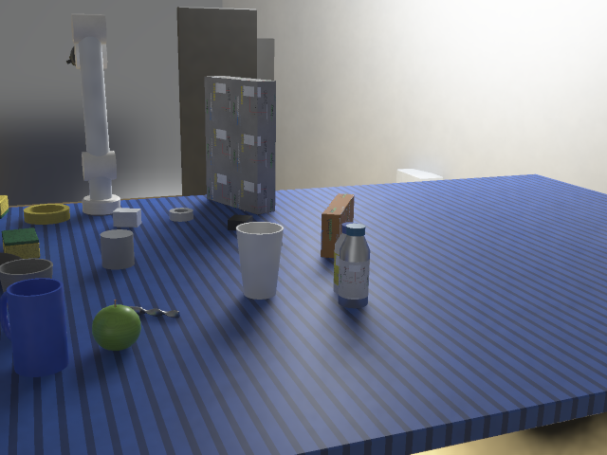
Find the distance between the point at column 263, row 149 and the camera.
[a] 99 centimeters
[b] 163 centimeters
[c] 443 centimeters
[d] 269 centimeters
b
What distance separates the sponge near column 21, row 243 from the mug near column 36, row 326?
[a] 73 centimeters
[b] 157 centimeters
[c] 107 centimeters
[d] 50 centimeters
d
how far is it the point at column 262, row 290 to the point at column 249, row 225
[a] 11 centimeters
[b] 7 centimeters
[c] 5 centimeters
a
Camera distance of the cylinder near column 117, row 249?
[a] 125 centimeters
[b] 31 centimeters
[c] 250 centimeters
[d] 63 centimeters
a
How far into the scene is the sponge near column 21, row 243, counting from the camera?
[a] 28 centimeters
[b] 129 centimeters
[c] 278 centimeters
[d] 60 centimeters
b
